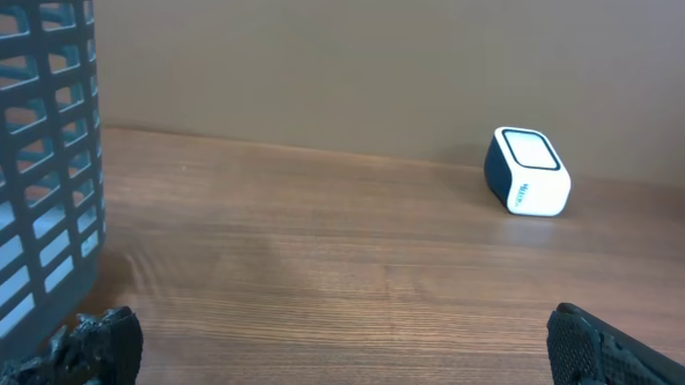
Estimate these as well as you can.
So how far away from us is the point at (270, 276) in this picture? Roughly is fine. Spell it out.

thirty-six centimetres

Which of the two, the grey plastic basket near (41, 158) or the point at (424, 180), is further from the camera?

the point at (424, 180)

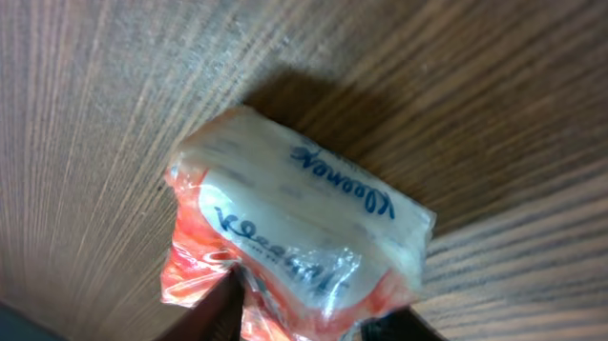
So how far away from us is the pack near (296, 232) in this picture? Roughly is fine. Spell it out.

six centimetres

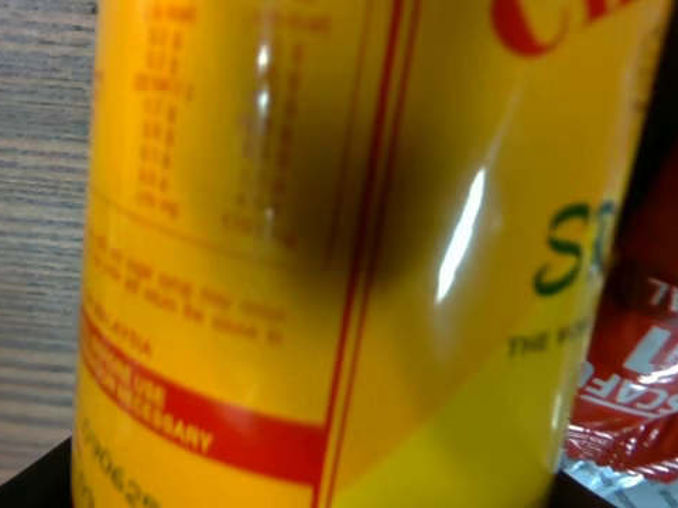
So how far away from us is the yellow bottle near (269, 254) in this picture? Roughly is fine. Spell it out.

four centimetres

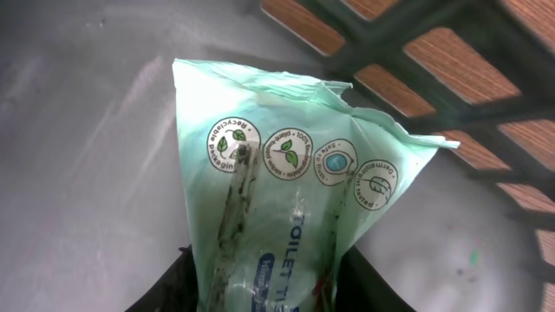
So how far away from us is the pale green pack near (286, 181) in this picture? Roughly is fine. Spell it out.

seven centimetres

